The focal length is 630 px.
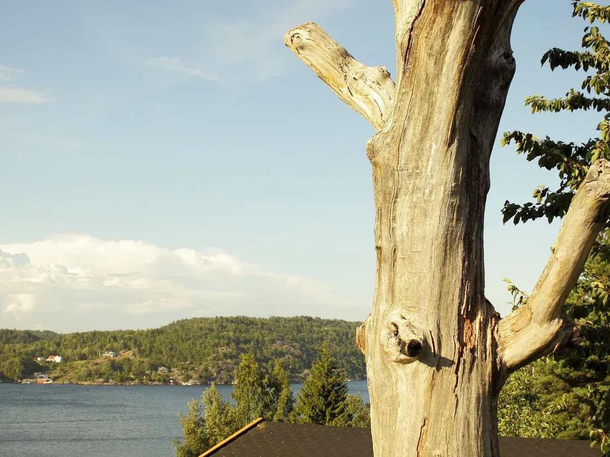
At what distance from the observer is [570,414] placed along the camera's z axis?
26.8 m

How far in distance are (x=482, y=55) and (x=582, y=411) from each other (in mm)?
24912

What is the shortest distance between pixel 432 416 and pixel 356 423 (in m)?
39.4

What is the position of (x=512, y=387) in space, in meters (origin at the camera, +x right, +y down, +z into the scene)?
(8.80, 6.76, 26.94)

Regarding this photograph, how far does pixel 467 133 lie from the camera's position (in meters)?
3.18

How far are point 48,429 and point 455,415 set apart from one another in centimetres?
8516

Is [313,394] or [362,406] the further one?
[362,406]

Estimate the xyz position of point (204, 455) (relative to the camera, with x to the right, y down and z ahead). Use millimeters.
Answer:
(-1926, 4345, 12079)

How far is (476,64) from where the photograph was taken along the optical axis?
308cm

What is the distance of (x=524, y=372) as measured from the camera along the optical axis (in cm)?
2963

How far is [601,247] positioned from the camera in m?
5.91

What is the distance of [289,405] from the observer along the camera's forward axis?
46989 mm

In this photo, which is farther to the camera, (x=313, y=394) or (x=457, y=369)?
(x=313, y=394)

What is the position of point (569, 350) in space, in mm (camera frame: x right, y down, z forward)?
(2253, 1043, 5431)

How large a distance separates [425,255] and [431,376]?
568mm

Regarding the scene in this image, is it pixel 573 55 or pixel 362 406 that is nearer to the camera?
pixel 573 55

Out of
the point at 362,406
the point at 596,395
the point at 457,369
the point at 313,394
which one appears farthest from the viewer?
the point at 362,406

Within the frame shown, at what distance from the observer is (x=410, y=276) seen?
308cm

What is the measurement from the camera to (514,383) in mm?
26328

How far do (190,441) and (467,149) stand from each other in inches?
1592

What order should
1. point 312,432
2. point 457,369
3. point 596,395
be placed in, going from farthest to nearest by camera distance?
point 312,432
point 596,395
point 457,369

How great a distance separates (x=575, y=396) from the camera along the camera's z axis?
2468 centimetres

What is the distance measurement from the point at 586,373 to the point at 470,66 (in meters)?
22.2
